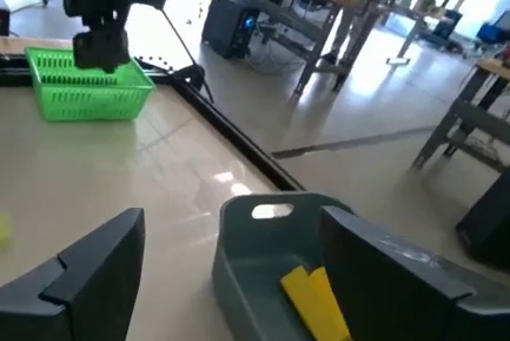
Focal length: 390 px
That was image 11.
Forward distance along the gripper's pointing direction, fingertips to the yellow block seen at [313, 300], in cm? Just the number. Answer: 18.1
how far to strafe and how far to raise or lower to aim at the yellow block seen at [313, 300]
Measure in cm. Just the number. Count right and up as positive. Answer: [+8.6, -17.9]
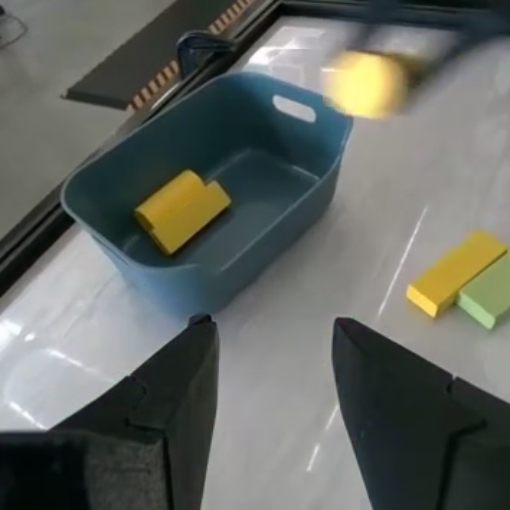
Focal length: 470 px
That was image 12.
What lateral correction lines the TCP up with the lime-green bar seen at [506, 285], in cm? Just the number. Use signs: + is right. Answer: +17.4
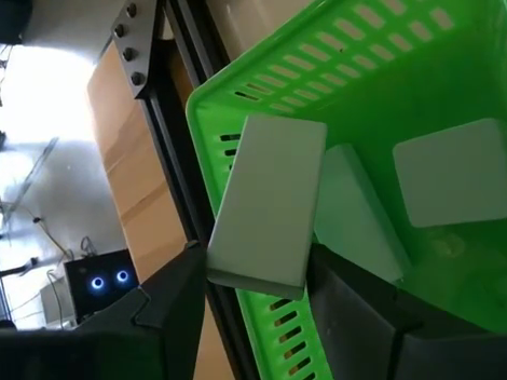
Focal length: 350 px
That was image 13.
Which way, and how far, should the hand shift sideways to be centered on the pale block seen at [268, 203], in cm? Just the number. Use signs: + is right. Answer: +0.3
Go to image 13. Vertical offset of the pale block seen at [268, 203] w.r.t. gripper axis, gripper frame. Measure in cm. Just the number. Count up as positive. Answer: +1.7
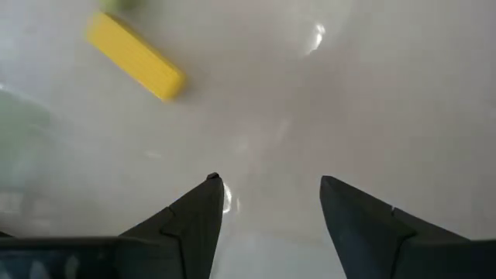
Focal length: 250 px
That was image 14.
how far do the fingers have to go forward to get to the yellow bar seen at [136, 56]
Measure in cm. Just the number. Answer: 10.8
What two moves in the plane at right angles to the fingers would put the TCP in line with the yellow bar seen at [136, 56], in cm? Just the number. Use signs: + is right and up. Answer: [-9.9, +5.2]
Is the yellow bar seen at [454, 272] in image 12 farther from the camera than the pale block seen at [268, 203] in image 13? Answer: Yes
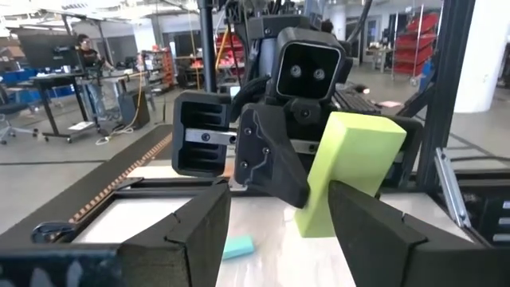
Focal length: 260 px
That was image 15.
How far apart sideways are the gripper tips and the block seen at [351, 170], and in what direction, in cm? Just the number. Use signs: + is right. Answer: +3.0
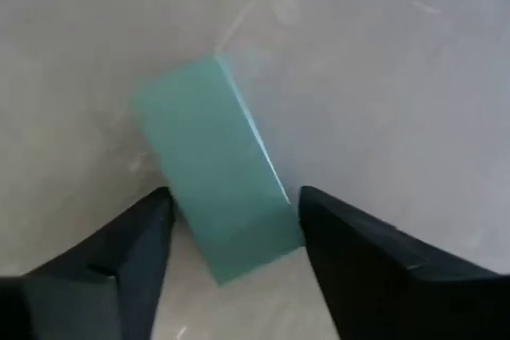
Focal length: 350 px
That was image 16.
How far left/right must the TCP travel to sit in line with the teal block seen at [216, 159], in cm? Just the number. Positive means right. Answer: -0.9
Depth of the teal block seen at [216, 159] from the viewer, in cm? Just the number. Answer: 9.3
